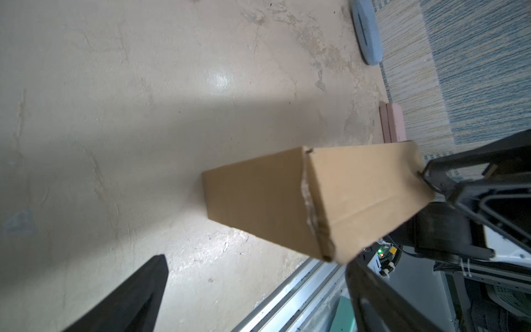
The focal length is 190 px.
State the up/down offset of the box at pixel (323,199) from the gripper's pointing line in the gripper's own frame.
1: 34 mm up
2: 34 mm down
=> 1: 34 mm up
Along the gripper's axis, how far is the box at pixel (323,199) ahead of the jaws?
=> 8 mm
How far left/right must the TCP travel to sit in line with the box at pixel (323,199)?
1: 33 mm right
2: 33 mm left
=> 1: 33 mm right
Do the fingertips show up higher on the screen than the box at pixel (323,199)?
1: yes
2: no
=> 2: no
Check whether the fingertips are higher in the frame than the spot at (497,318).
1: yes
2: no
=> 1: yes
